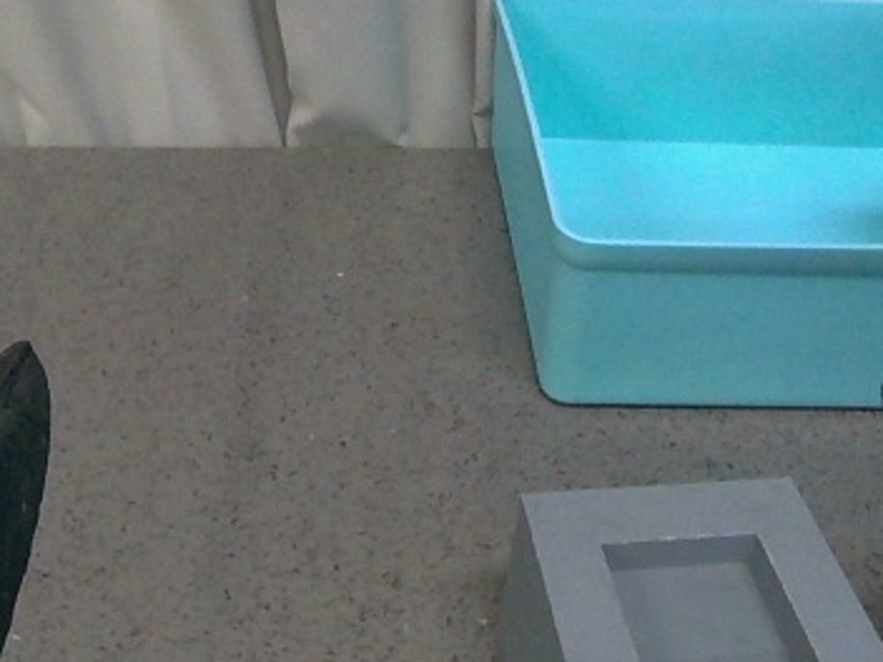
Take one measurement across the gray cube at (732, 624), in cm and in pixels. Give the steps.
Actual span: about 10.9 cm
Opposite edges: (502, 624), (869, 624)
Span in pixels = 869 - 502 = 367 px
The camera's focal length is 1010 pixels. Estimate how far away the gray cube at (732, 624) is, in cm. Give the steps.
Depth = focal length * actual span / span in pixels = 1010 * 10.9 / 367 = 30.0 cm
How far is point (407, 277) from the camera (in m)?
0.526
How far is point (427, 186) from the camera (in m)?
0.596
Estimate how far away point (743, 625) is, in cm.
29.2
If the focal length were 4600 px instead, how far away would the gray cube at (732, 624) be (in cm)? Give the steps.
Depth = focal length * actual span / span in pixels = 4600 * 10.9 / 367 = 136.6 cm
